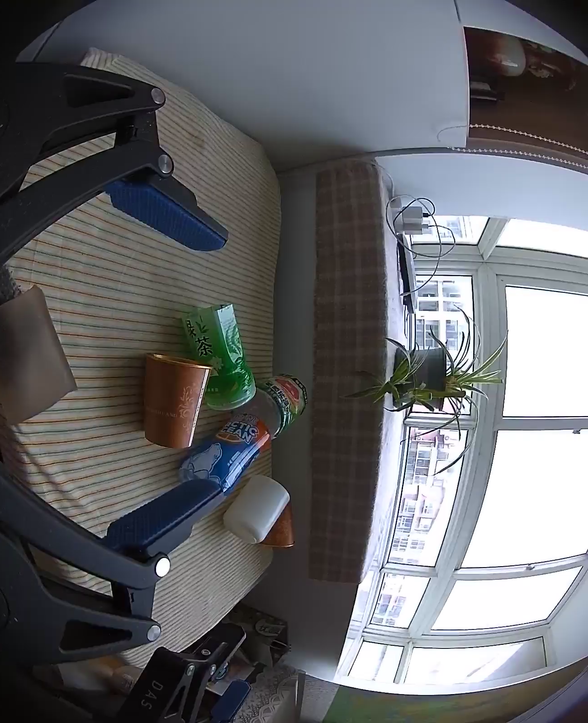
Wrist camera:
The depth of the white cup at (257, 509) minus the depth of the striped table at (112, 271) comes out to 15.5 cm.
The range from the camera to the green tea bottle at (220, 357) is 29.8 cm.
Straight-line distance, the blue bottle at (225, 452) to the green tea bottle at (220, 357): 11.3 cm.
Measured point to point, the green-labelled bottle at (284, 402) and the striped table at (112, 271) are 26.8 cm apart.
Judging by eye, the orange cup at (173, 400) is 23.4 cm from the camera.
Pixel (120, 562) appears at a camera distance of 4.4 cm.
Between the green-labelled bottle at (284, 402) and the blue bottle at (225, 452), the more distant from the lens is the green-labelled bottle.
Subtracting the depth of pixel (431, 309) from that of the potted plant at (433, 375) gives -61.3 cm.
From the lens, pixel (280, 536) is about 43.0 cm away.
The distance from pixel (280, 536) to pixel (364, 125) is 76.9 cm.
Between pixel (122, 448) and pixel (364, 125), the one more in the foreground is pixel (122, 448).
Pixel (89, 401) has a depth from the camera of 19.9 cm.
